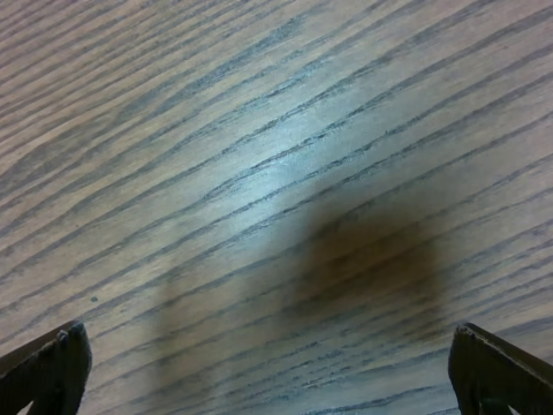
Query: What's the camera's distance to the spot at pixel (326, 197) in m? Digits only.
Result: 0.127
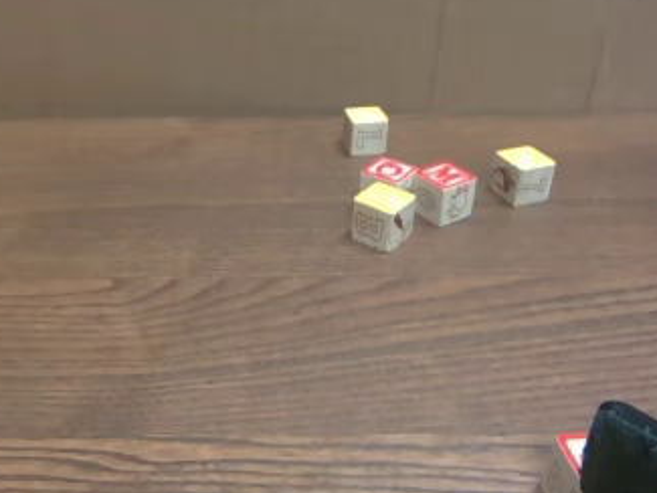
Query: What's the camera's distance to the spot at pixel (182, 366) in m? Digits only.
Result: 0.336
